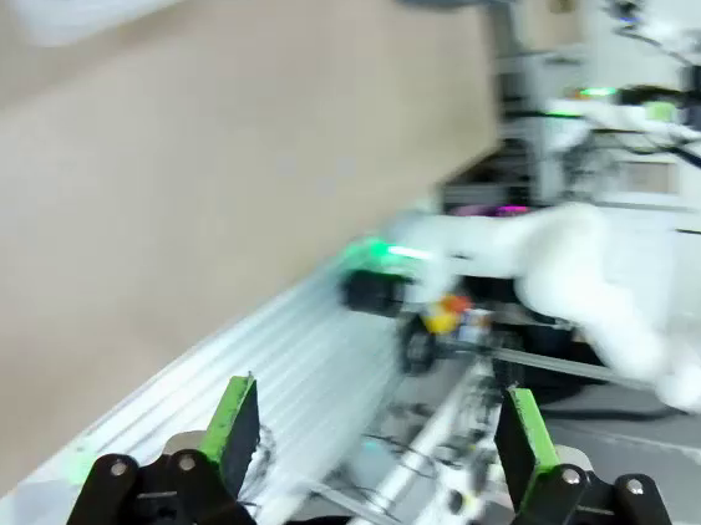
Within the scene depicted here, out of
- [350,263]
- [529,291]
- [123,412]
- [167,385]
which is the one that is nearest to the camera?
[123,412]

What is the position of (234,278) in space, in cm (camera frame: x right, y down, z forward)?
(-12.4, 1.6, 47.5)

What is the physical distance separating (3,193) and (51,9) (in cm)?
16.4

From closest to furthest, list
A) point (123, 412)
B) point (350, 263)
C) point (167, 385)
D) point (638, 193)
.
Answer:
point (123, 412) → point (167, 385) → point (350, 263) → point (638, 193)

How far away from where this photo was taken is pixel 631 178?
2224 millimetres

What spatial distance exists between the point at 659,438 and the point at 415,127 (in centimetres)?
300.0

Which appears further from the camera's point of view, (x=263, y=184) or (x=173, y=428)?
(x=173, y=428)

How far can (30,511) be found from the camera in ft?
1.227

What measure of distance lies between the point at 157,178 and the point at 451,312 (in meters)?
0.745

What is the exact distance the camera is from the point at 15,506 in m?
0.379

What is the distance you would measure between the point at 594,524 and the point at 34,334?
1.308 feet

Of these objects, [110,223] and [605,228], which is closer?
[110,223]

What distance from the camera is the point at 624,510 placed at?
0.077m

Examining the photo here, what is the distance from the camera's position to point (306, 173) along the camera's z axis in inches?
21.07

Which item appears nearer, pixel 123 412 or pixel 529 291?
pixel 123 412

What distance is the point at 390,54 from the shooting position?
0.624 meters

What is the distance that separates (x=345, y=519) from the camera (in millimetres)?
759

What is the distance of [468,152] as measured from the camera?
2.743 ft

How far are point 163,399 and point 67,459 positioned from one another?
161mm

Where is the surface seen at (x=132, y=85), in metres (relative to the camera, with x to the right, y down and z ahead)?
(-0.199, -0.164, 0.359)

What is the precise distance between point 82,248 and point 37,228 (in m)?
0.046

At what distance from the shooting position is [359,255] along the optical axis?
33.57 inches

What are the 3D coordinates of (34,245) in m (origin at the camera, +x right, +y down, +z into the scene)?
(-0.261, -0.017, 0.310)
